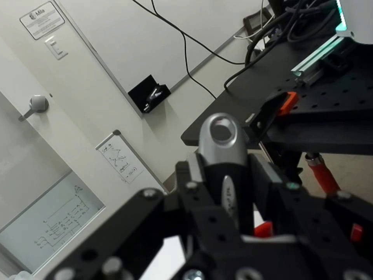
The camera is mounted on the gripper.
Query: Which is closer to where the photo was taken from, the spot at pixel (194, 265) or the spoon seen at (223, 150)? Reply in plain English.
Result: It's the spot at pixel (194, 265).
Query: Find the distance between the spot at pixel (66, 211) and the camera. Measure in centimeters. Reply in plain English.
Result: Roughly 158.5 cm.
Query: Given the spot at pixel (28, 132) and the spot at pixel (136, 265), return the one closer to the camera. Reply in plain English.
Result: The spot at pixel (136, 265) is in front.
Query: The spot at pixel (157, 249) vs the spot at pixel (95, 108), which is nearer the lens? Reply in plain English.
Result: The spot at pixel (157, 249) sits closer.
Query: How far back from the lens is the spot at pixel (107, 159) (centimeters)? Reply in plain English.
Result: Roughly 162.6 cm from the viewpoint.
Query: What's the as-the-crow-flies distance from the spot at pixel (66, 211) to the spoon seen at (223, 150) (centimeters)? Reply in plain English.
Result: It's about 163.9 cm.
